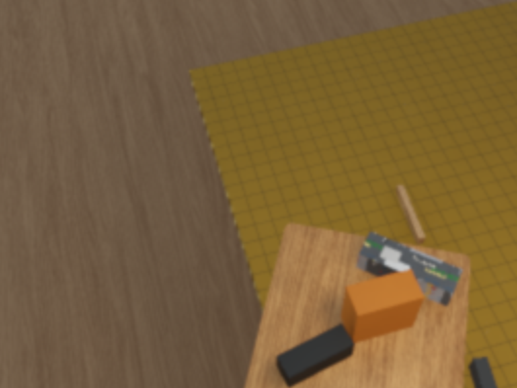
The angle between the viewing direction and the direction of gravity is 36°.
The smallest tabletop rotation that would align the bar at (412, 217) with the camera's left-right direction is 78°.
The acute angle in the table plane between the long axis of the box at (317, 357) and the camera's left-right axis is 27°.
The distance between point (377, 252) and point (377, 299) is 0.130m.
